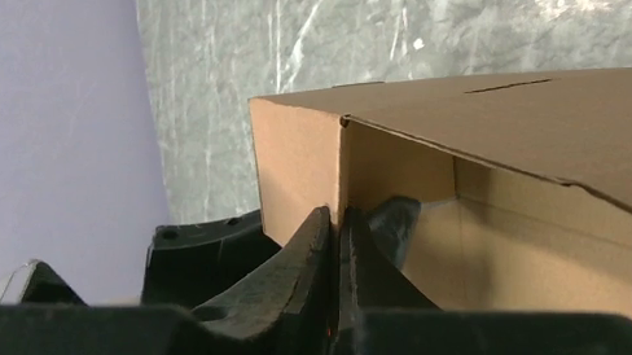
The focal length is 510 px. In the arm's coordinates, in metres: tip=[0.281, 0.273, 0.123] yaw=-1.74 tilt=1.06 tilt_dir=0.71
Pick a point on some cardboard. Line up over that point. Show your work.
Cardboard: at (548, 174)
Where the gripper would land: (560, 158)
Offset right in the image: about 0.071 m (measured in the arm's xy plane; from this camera angle, the point appears left of the landing spot)
Offset up in the image: about 0.034 m (measured in the arm's xy plane; from this camera angle, the point appears below the landing spot)
Image right, in the arm's axes = (cos(yaw), sin(yaw)) = (cos(-1.74), sin(-1.74)) = (-0.168, -0.986)
Image up, in the arm's axes = (-sin(yaw), cos(yaw)) = (0.986, -0.168)
Move = offset right * image right + offset up * image up = 0.071 * (-0.168, -0.986) + 0.034 * (0.986, -0.168) = (0.022, -0.076) m
New position = tip + move = (0.281, 0.273) + (0.022, -0.076) = (0.303, 0.197) m
Distance to move = sqrt(0.022^2 + (-0.076)^2) = 0.079 m
Lined up before moving (within 0.02 m)? 0.079 >= 0.02, so no
